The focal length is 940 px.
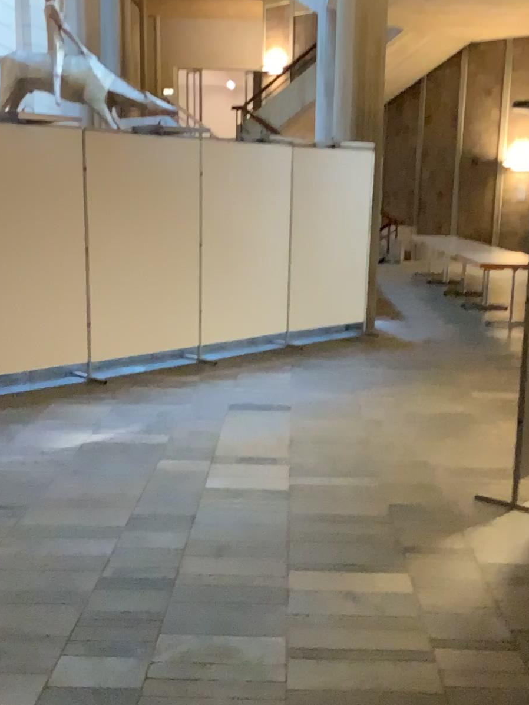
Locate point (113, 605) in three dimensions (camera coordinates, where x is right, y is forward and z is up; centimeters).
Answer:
(-56, 348, -94)

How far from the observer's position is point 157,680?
296cm

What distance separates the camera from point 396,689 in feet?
9.60

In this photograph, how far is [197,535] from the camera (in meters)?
4.14

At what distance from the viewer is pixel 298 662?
10.1 ft

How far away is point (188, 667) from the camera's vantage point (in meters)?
3.05

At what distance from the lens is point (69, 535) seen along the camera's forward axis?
13.5 feet

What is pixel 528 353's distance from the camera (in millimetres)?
4660

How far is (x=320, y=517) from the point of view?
4.36m

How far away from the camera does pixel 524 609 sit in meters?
3.48

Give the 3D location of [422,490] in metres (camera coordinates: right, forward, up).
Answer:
(0.80, 4.69, -0.70)
